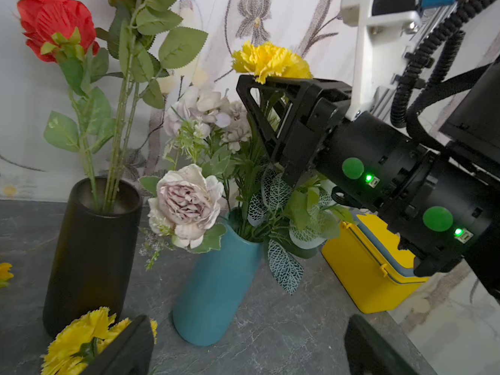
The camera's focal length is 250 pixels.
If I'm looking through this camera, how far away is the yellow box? 24.2 inches.
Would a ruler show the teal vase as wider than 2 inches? Yes.
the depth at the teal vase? 13.1 inches.
